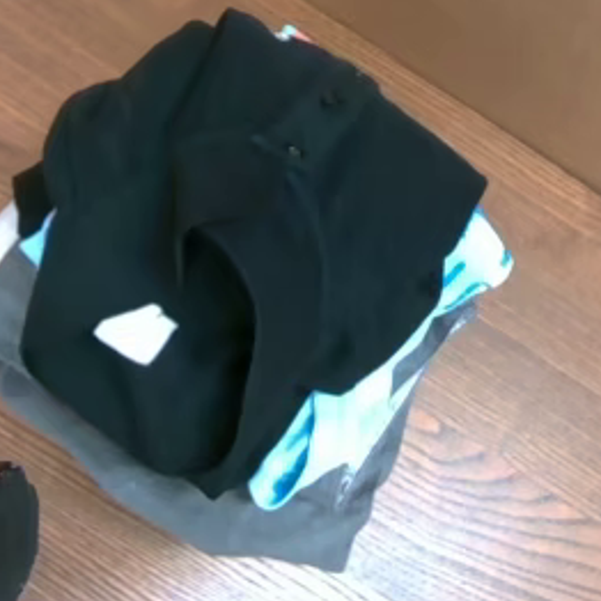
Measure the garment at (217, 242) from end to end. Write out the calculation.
Actual span ≈ 22.1 cm
Edges: (73, 408), (363, 76)
Apparent span = sqrt((363 - 73)^2 + (408 - 76)^2) = 441 px
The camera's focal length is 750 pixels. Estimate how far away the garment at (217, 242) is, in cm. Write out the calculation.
Depth = focal length * actual span / apparent span = 750 * 22.1 / 441 = 37.6 cm
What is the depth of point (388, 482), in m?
0.523
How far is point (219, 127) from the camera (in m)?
0.362
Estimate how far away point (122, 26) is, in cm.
59.3
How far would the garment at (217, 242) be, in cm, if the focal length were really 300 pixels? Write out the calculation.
Depth = focal length * actual span / apparent span = 300 * 22.1 / 441 = 15.0 cm
